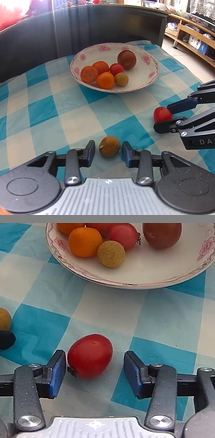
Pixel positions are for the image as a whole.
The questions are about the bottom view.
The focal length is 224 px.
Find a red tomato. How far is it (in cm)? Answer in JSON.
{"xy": [89, 355], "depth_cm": 12.9}
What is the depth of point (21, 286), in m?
0.216
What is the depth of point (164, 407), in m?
0.064
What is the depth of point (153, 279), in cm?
19.1
